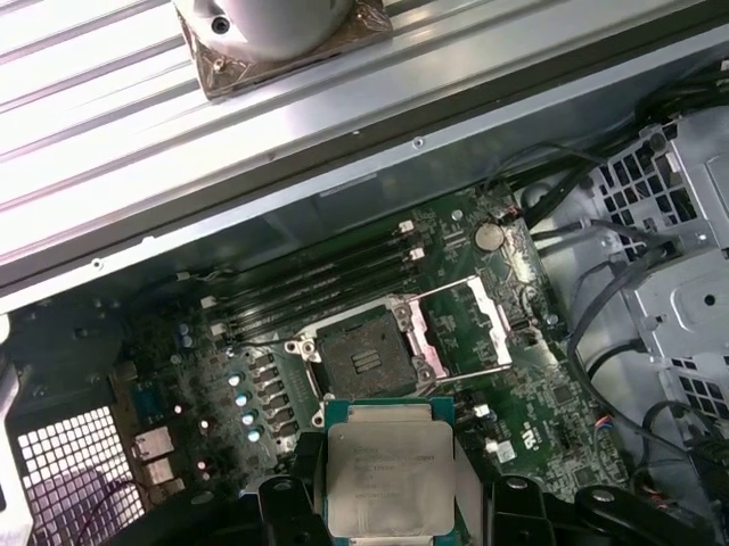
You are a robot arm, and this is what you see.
Operator: The surface at <710, 379> is how far from the camera (centimeters)?
Robot: 29.0
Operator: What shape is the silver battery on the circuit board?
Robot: It is a flat, round disc.
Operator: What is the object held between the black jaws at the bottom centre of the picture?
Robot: A computer processor (CPU)
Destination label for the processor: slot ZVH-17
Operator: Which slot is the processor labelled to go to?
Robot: ZVH-17
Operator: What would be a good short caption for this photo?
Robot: Robot gripper working inside an open computer
